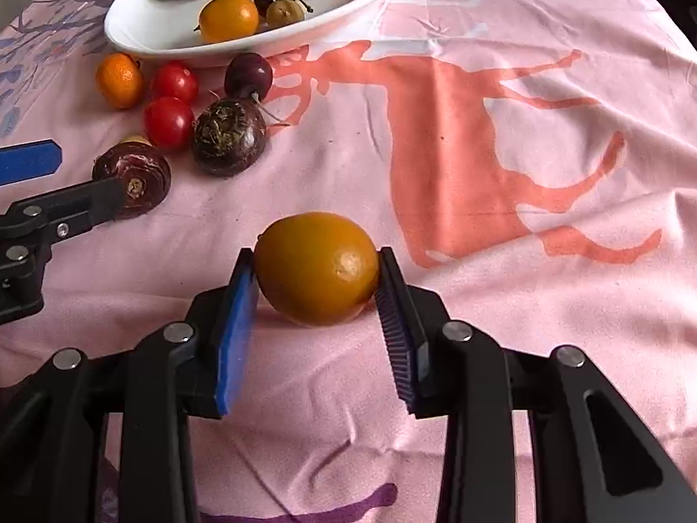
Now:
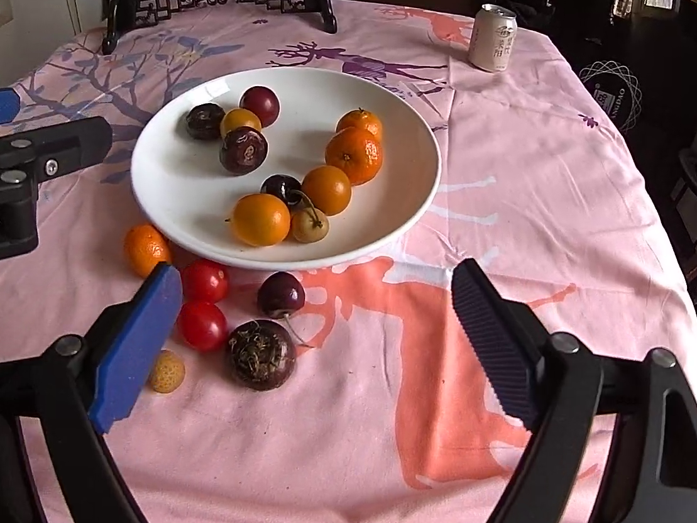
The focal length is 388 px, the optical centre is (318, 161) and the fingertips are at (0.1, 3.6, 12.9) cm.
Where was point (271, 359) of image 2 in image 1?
[234, 126]
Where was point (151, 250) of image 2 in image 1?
[121, 72]
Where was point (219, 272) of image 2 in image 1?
[185, 71]
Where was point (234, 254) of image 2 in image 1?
[200, 48]
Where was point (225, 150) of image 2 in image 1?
out of view
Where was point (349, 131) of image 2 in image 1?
out of view
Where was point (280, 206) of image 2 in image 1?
[247, 2]
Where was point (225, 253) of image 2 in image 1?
[192, 50]
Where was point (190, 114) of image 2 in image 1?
out of view
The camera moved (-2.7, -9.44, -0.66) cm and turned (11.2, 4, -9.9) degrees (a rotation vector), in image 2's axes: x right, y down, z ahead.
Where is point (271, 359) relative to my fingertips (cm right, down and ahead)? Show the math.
In image 1: (234, 126)
Lens distortion: too large to triangulate
Depth by eye ~ 18.6 cm
Right of the camera ~ -2.5 cm
Down from the camera ~ 10.5 cm
From the fingertips = (right, down, depth) - fingertips = (-2.5, 10.5, 18.6) - (0.1, 3.6, 12.9) = (-2.6, 6.9, 5.7) cm
Would the fingertips close on that exact spot? no
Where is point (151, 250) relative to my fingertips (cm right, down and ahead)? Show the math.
In image 1: (121, 72)
Lens distortion: too large to triangulate
Depth by eye ~ 22.7 cm
Right of the camera ~ -10.7 cm
Down from the camera ~ 5.7 cm
From the fingertips = (right, down, depth) - fingertips = (-10.7, 5.7, 22.7) - (0.1, 3.6, 12.9) = (-10.8, 2.1, 9.8) cm
Would the fingertips close on that exact spot? no
